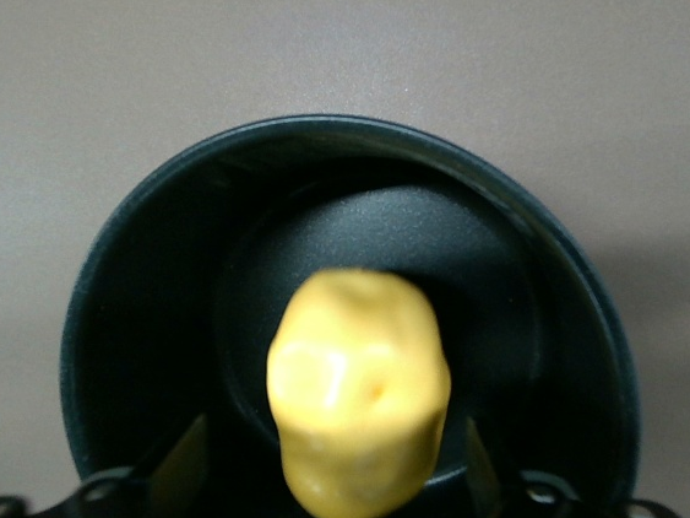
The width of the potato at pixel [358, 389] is 6 cm.
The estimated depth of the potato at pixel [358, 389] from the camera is 14 cm.
